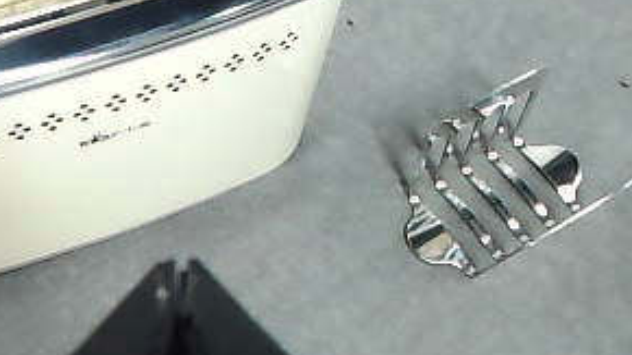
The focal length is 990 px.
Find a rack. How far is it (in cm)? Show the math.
Pixel: (489, 190)
Edge pixels: (465, 107), (539, 242)
Size in the image = √((539 - 465)² + (242 - 107)²) = 154 px
Actual size ≈ 8.8 cm
Depth = focal length × actual size / size in the image = 990 × 8.8 / 154 = 56.6 cm
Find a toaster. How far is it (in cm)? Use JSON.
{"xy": [77, 136], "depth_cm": 39.9}
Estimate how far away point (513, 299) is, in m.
0.51
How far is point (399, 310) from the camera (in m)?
0.51
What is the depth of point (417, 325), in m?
0.50
